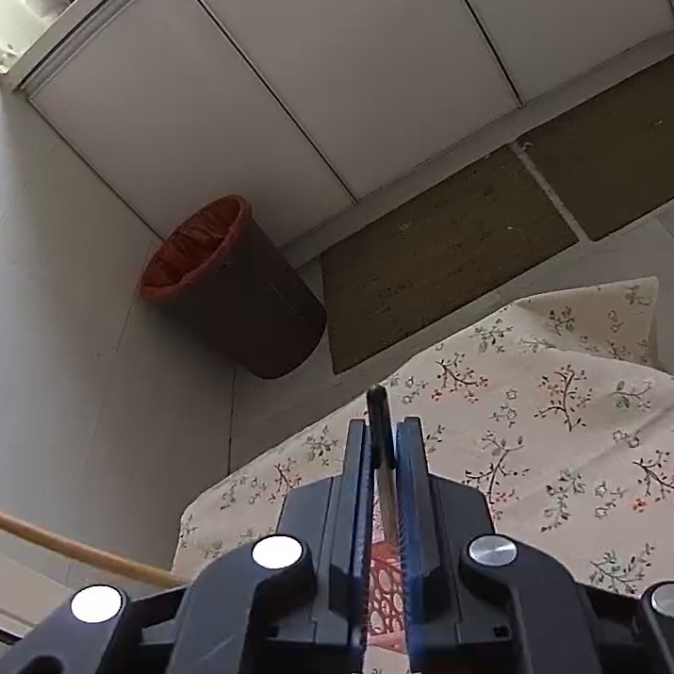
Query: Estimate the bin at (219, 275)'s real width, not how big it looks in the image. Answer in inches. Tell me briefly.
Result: The bin at (219, 275) has a width of 8.7 inches.
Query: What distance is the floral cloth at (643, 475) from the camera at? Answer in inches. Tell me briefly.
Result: The floral cloth at (643, 475) lies at roughly 15.4 inches from the camera.
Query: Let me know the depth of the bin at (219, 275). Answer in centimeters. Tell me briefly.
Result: Measured from the camera, the bin at (219, 275) is 96.5 centimeters away.
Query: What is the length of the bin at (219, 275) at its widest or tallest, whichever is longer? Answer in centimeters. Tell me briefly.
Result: At its longest, the bin at (219, 275) measures roughly 37.2 centimeters.
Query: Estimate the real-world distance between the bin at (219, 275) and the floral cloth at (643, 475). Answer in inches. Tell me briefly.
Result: From the bin at (219, 275) to the floral cloth at (643, 475) it is 30.1 inches.
